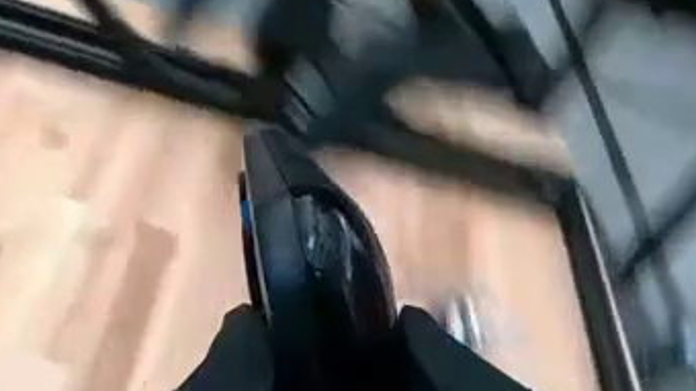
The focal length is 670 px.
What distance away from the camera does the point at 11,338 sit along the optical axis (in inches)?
18.09

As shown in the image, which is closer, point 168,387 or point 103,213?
point 168,387

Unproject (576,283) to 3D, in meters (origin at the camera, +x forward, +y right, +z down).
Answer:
(0.724, 0.235, 0.093)

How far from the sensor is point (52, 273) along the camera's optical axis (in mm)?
512

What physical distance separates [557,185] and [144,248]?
49.7 cm

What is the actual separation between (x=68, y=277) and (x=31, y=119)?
7.96 inches

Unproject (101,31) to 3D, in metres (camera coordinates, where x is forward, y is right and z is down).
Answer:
(0.693, -0.264, -0.175)

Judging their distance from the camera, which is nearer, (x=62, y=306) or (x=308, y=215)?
(x=308, y=215)

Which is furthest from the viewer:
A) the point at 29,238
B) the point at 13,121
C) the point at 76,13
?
the point at 76,13

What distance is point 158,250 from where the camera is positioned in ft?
1.860

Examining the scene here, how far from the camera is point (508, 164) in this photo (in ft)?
2.685

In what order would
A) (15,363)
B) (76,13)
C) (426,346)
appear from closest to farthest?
(426,346) → (15,363) → (76,13)

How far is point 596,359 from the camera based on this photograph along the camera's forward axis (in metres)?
0.651

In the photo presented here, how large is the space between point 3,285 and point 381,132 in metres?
0.454

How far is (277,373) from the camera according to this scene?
8.1 cm

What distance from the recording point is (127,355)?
48.3cm

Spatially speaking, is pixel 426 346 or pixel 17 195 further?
pixel 17 195

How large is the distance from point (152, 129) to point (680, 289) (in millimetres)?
1827

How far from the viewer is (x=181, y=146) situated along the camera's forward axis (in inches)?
26.68

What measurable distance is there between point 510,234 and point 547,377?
18.3cm

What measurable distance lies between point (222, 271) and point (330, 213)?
1.622ft

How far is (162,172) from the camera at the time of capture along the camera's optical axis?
640 millimetres

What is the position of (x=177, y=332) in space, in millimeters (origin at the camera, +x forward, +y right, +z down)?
(514, -136, 109)
